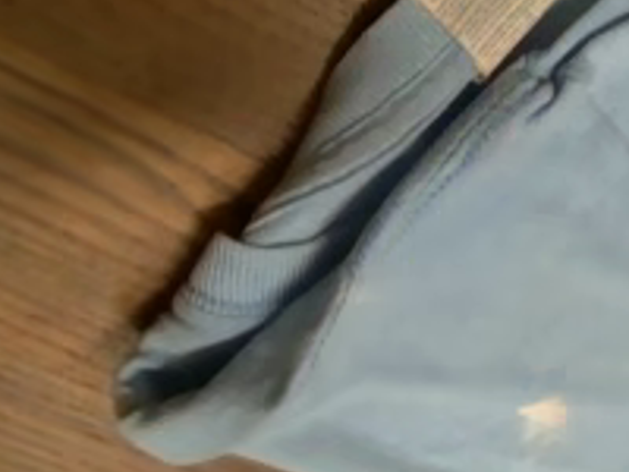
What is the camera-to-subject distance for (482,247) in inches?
9.19

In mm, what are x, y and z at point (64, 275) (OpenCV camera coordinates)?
(-54, 8, 226)

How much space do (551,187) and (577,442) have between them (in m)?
0.075

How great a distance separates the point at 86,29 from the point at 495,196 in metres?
0.095

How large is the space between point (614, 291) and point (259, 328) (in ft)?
0.279

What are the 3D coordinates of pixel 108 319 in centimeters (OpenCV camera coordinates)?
(-4.6, 1.8, 23.3)

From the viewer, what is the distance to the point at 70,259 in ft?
0.737

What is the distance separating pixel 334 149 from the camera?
215mm

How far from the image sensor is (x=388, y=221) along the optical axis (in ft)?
0.727

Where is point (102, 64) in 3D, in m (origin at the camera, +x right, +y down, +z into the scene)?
(-0.043, -0.035, 0.207)

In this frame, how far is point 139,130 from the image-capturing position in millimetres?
214

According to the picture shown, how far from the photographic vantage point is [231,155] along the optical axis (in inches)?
8.66

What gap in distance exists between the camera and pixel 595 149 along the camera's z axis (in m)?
0.226

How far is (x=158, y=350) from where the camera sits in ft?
0.771

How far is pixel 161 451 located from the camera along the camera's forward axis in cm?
24.5

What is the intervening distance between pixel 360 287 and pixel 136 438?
0.063m
